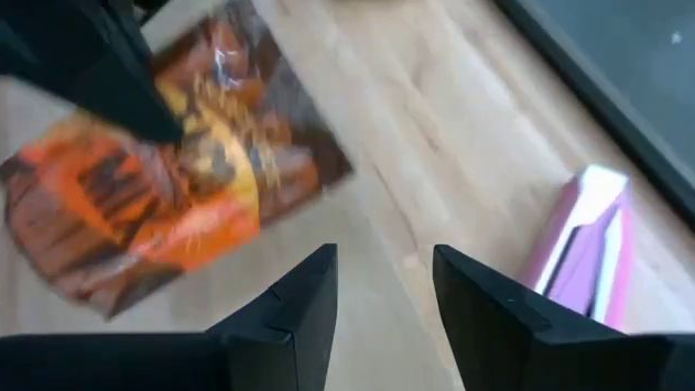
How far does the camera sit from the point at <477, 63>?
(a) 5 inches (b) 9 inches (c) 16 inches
c
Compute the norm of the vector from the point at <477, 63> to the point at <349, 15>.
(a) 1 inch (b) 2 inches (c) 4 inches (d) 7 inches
d
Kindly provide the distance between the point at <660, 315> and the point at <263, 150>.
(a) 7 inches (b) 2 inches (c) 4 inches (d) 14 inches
d
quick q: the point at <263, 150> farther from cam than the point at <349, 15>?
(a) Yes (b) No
b
